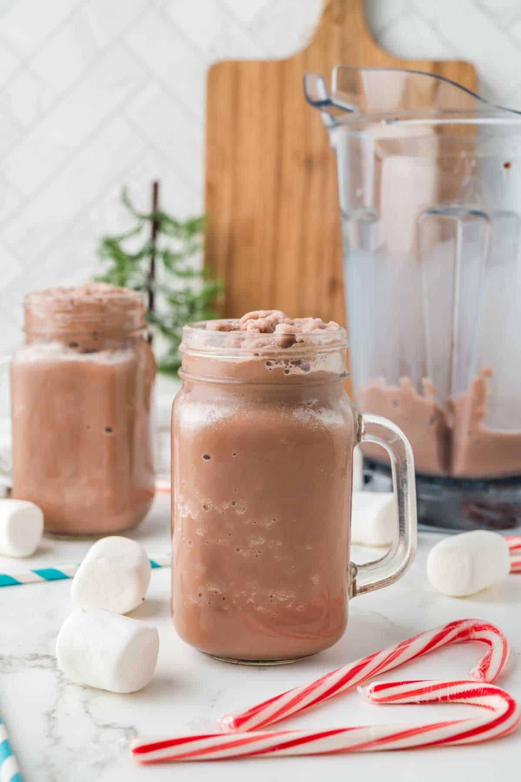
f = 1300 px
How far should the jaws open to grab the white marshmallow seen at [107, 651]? 3.5 cm
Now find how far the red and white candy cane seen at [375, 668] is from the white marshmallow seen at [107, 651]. 9.5 cm
